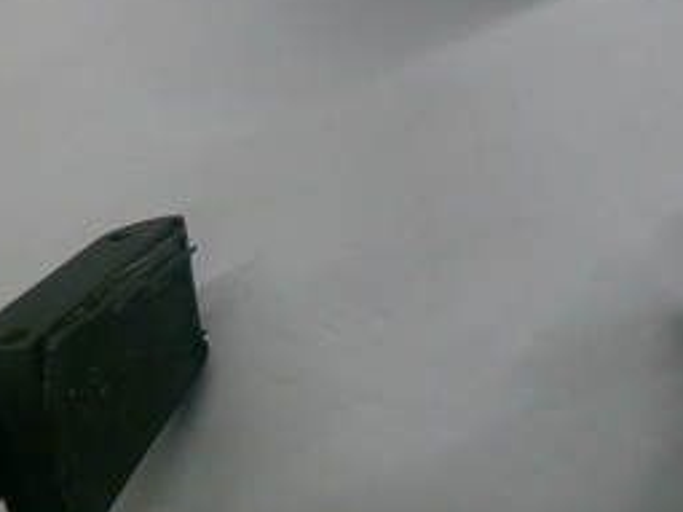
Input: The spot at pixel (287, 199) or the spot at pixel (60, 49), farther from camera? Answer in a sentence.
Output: Seen from the camera, of the spot at pixel (287, 199) and the spot at pixel (60, 49) the further one is the spot at pixel (60, 49).
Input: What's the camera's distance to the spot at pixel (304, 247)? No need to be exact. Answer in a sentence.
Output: Looking through the camera, the spot at pixel (304, 247) is about 107 millimeters away.
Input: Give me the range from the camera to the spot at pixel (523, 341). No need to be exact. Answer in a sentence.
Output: The distance between the lens and the spot at pixel (523, 341) is 95 millimeters.
